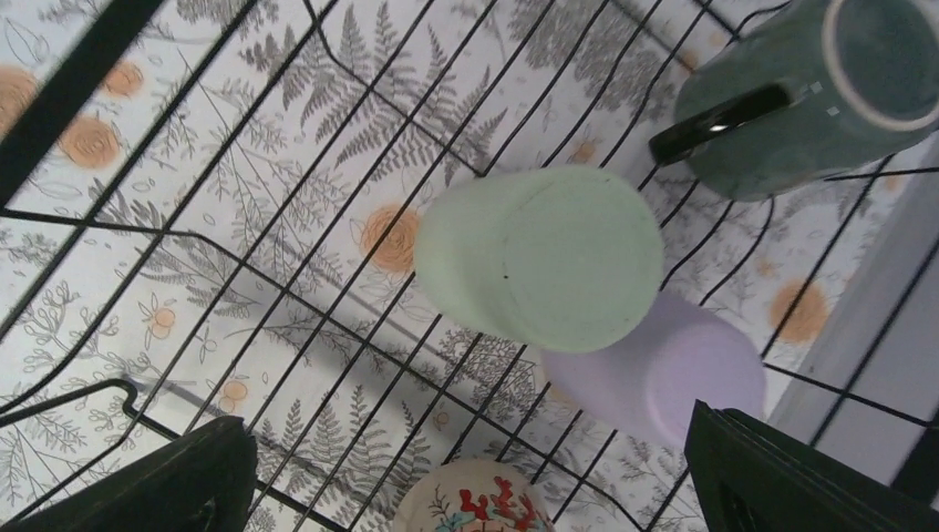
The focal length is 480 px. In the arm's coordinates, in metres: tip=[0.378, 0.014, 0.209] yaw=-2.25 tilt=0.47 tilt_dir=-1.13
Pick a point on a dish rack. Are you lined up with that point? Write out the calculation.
Dish rack: pixel (80, 67)
Where the gripper would land: (414, 317)
Error right in the picture ~ -0.097 m
Error up in the picture ~ 0.088 m
Picture right, in the arm's axes = (cos(yaw), sin(yaw)) = (cos(-2.25), sin(-2.25)) = (-0.628, -0.778)
Picture up, in the arm's axes = (-sin(yaw), cos(yaw)) = (0.778, -0.628)
Move = error right * picture right + error up * picture up = -0.097 * (-0.628, -0.778) + 0.088 * (0.778, -0.628) = (0.129, 0.020) m
New position = tip + move = (0.378, 0.014) + (0.129, 0.020) = (0.507, 0.034) m
Length of the move = sqrt(0.129**2 + 0.020**2) = 0.131 m
Lined up (within 0.02 m)? 0.131 >= 0.02, so no
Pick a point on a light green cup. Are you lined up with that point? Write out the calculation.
Light green cup: pixel (539, 255)
Where the gripper would land: (414, 317)
Error right in the picture ~ 0.030 m
Error up in the picture ~ 0.037 m
Picture right, in the arm's axes = (cos(yaw), sin(yaw)) = (cos(-2.25), sin(-2.25)) = (-0.628, -0.778)
Picture up, in the arm's axes = (-sin(yaw), cos(yaw)) = (0.778, -0.628)
Move = error right * picture right + error up * picture up = 0.030 * (-0.628, -0.778) + 0.037 * (0.778, -0.628) = (0.010, -0.047) m
New position = tip + move = (0.378, 0.014) + (0.010, -0.047) = (0.388, -0.033) m
Length of the move = sqrt(0.010**2 + (-0.047)**2) = 0.048 m
Lined up (within 0.02 m)? 0.048 >= 0.02, so no
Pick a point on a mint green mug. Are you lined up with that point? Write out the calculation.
Mint green mug: pixel (813, 99)
Where the gripper would land: (414, 317)
Error right in the picture ~ 0.164 m
Error up in the picture ~ 0.103 m
Picture right, in the arm's axes = (cos(yaw), sin(yaw)) = (cos(-2.25), sin(-2.25)) = (-0.628, -0.778)
Picture up, in the arm's axes = (-sin(yaw), cos(yaw)) = (0.778, -0.628)
Move = error right * picture right + error up * picture up = 0.164 * (-0.628, -0.778) + 0.103 * (0.778, -0.628) = (-0.023, -0.192) m
New position = tip + move = (0.378, 0.014) + (-0.023, -0.192) = (0.355, -0.178) m
Length of the move = sqrt((-0.023)**2 + (-0.192)**2) = 0.193 m
Lined up (within 0.02 m)? 0.193 >= 0.02, so no
